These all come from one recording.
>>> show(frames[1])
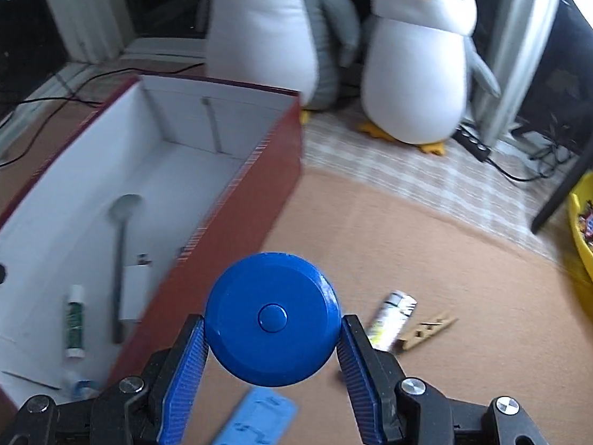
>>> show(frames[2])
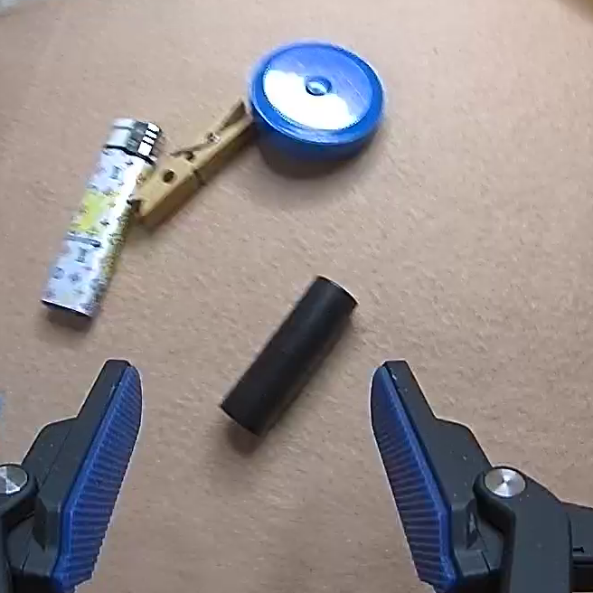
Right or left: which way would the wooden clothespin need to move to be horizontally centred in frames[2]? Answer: right
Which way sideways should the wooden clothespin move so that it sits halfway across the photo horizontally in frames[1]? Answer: left
